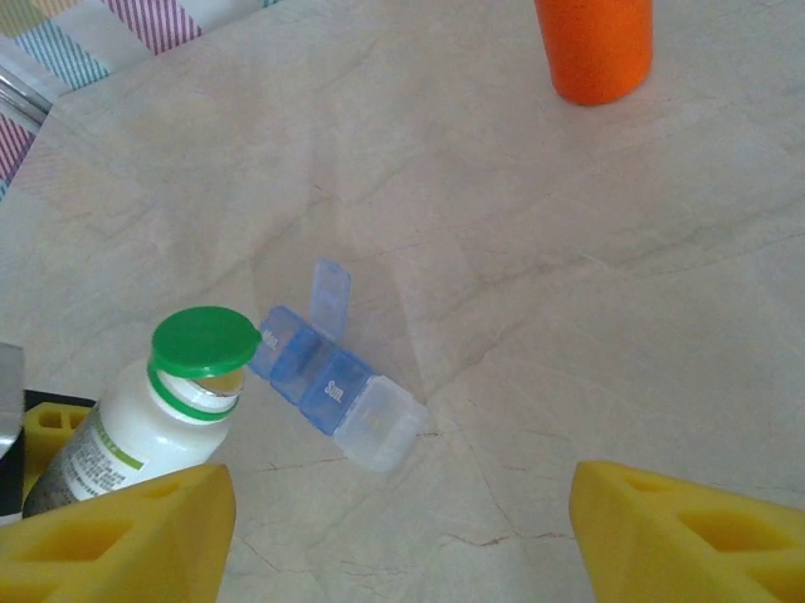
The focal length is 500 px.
Please find the distance between the orange container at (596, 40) and the gripper's fingertips. Answer in cm. Roughly is fine.

24 cm

Please find the distance between the blue pill organiser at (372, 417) and the gripper's fingertips. Answer in cm. Roughly is fine.

14 cm

Please find the distance between the bottle at (160, 421) and the gripper's fingertips. Answer in cm. Roughly is fine.

13 cm

Please find the distance between the green cap and the gripper's fingertips. Answer in cm. Roughly is fine.

12 cm

